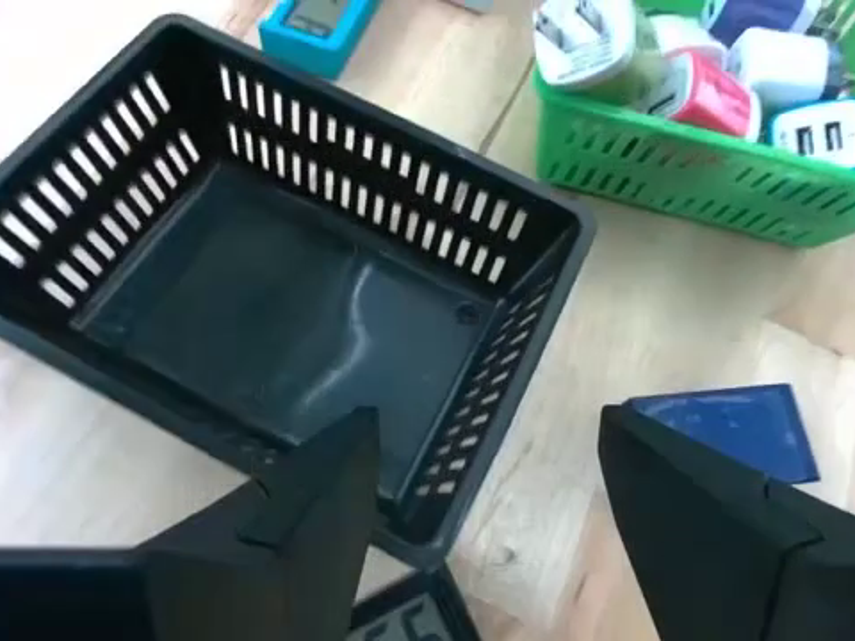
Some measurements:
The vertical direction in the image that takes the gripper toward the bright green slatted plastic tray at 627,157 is up.
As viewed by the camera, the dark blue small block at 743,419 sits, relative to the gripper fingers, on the right.
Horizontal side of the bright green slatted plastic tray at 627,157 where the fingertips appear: left
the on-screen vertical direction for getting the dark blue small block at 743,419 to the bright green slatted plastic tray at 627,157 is up
